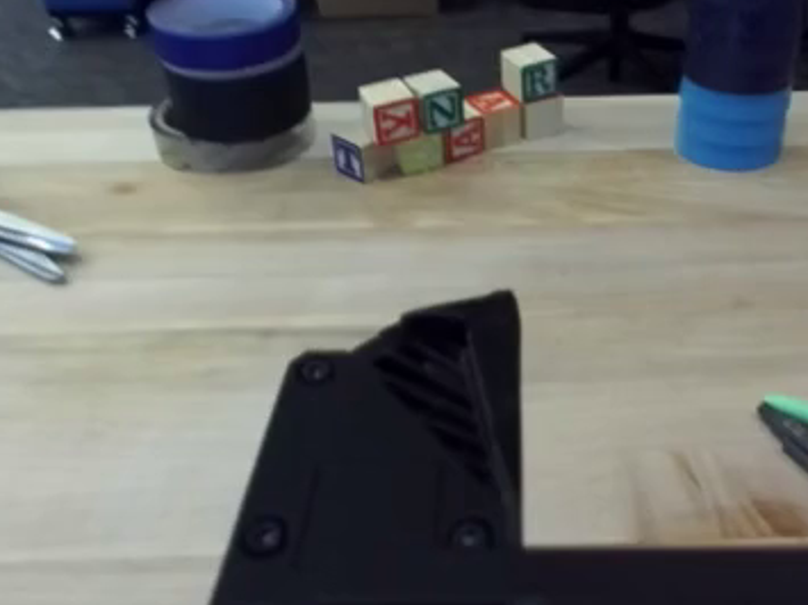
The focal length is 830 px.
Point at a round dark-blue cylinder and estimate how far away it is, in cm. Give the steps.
Position in the image: (224, 26)
Edge pixels: (164, 71), (302, 52)
Apparent size = sqrt((302 - 164)^2 + (71 - 52)^2) = 139 px
Physical size ≈ 8.8 cm
Distance from the camera = focal length * physical size / apparent size = 830 * 8.8 / 139 = 52.5 cm
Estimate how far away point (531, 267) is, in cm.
48.3
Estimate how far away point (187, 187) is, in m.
0.562
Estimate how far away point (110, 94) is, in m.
2.691
